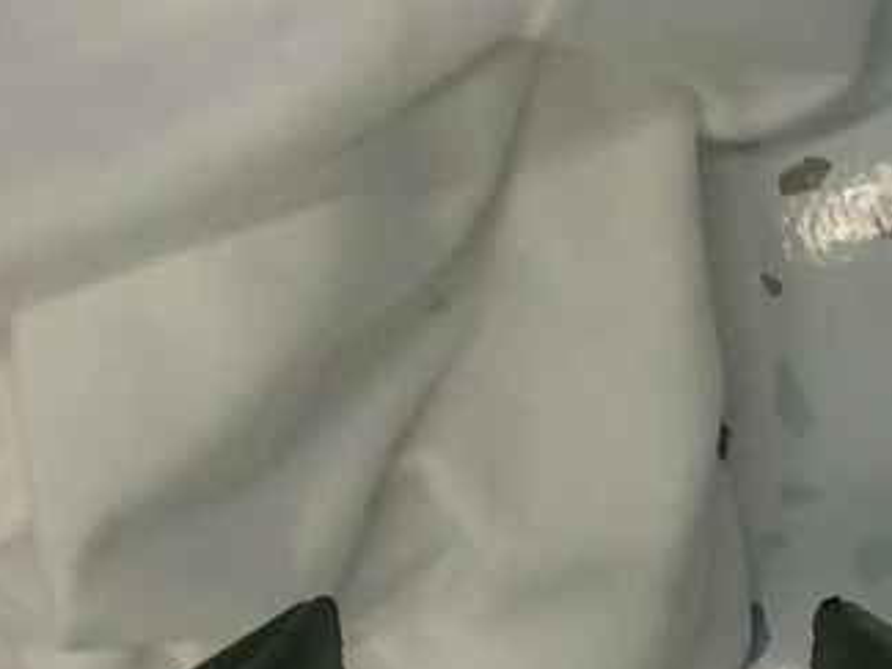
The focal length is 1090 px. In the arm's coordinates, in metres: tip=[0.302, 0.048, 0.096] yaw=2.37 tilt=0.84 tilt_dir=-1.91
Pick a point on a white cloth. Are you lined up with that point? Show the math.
White cloth: pixel (216, 180)
Going straight down, the gripper lands at: (750, 536)
Error right in the picture: about -0.067 m
Error up in the picture: about 0.066 m
Picture right, in the arm's axes = (cos(yaw), sin(yaw)) = (cos(2.37), sin(2.37)) = (-0.717, 0.697)
Picture up, in the arm's axes = (-sin(yaw), cos(yaw)) = (-0.697, -0.717)
Move = error right * picture right + error up * picture up = -0.067 * (-0.717, 0.697) + 0.066 * (-0.697, -0.717) = (0.002, -0.094) m
Goal = tip + move = (0.302, 0.048) + (0.002, -0.094) = (0.304, -0.046) m
Length of the move = sqrt(0.002^2 + (-0.094)^2) = 0.094 m
Lined up (within 0.02 m)? 0.094 >= 0.02, so no
